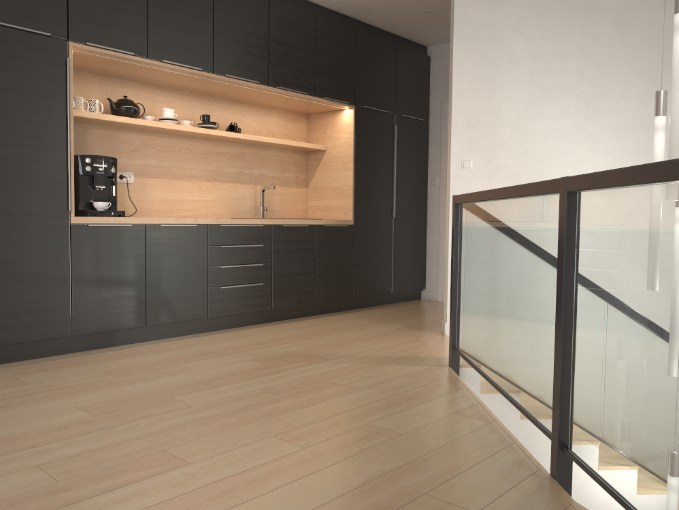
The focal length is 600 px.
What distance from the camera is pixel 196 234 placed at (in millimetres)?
4347

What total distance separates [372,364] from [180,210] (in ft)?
7.37

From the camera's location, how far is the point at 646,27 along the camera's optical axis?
4.44 meters

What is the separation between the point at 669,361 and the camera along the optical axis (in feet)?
4.63

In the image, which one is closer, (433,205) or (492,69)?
(492,69)

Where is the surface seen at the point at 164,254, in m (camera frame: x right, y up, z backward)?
(-1.21, 0.00, -4.16)

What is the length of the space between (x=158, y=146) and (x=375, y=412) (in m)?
3.03

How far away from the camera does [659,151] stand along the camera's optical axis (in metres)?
3.34

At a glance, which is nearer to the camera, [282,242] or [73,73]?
[73,73]

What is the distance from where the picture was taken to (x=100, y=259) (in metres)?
3.82

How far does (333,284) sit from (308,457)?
331cm

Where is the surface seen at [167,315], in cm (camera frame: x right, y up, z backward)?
(-119, -42, -420)

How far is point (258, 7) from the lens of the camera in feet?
15.3

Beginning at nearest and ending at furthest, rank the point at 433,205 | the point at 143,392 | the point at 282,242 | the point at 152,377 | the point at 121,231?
the point at 143,392 → the point at 152,377 → the point at 121,231 → the point at 282,242 → the point at 433,205

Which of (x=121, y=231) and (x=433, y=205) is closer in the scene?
(x=121, y=231)

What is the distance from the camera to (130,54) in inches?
154

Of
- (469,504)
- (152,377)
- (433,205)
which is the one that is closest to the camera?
(469,504)

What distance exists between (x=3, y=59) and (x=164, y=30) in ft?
3.56

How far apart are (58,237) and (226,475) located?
224cm

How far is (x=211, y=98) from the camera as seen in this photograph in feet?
16.7

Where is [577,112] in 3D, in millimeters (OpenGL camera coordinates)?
(1763, 1051, -4452)

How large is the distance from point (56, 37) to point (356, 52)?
274 cm

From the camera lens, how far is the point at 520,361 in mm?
2420
